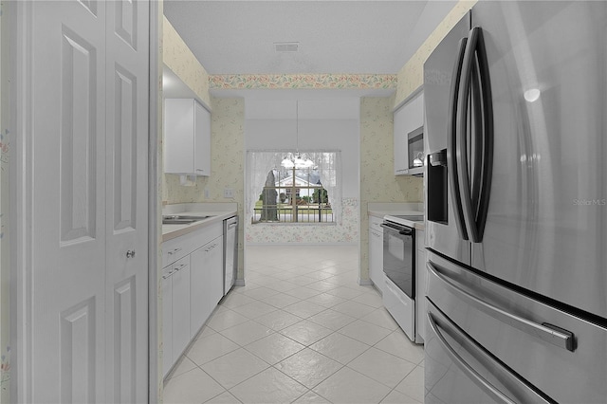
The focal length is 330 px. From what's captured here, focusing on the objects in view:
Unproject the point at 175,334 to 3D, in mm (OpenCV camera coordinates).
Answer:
(-777, 805, 1993)

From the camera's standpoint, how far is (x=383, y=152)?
4.09 metres

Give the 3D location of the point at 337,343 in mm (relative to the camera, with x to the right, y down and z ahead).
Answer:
(251, 1056, 2438)

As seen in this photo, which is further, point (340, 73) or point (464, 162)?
point (340, 73)

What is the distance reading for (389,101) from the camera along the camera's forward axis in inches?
160

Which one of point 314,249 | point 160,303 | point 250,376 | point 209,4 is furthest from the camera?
point 314,249

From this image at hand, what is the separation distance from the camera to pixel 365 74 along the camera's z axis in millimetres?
3826

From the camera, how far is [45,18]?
0.80 metres

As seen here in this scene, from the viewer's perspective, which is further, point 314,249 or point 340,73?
point 314,249

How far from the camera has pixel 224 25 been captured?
275cm

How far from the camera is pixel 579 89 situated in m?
0.64

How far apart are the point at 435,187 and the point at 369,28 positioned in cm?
203

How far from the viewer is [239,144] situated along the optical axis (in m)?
4.02

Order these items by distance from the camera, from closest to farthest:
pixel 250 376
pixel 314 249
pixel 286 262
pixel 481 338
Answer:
pixel 481 338
pixel 250 376
pixel 286 262
pixel 314 249

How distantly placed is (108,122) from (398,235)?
6.98 feet

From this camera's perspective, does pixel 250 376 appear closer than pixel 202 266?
Yes

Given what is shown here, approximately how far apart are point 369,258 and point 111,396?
10.7 feet

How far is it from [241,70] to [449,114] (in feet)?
10.4

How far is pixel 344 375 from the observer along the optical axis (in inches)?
79.5

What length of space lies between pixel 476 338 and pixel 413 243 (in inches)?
57.5

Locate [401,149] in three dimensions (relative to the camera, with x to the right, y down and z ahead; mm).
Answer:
(1099, -589, 3664)

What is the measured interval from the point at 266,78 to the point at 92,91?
3008mm

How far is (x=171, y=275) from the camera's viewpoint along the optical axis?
1.89 meters
